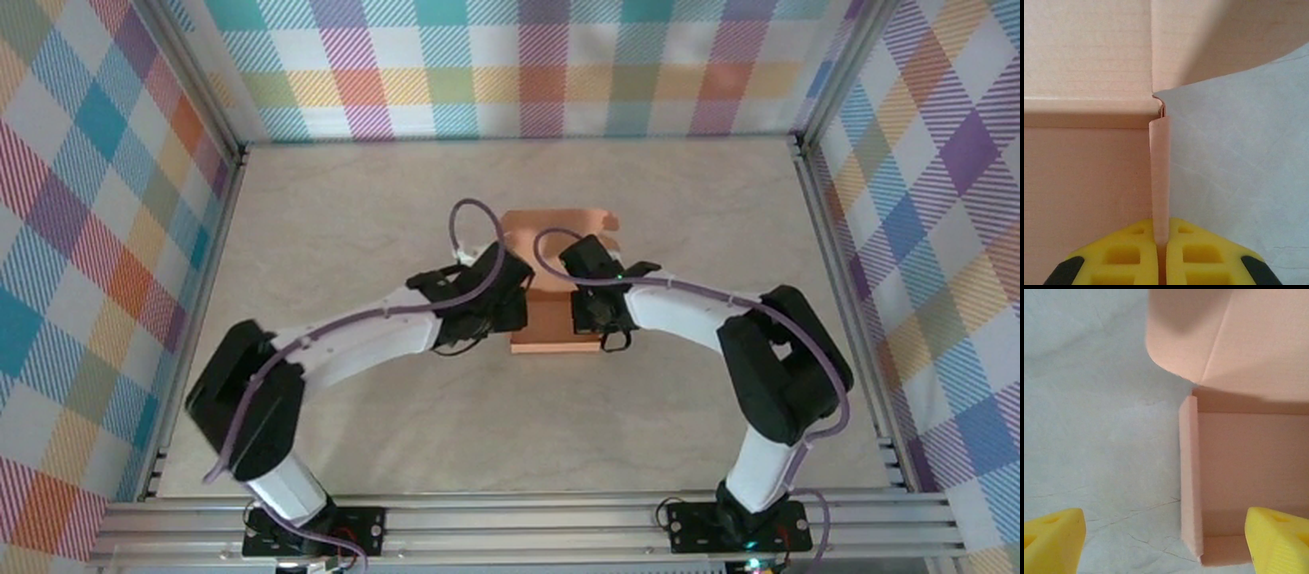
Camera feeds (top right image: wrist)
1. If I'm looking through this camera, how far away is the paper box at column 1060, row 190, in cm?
I'd say 11.0 cm.
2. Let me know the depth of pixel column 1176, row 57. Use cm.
It's about 10.5 cm away.
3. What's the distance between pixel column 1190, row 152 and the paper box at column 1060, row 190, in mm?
65 mm
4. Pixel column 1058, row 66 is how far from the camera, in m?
Estimated at 0.104 m.
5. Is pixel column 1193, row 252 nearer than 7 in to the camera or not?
Yes
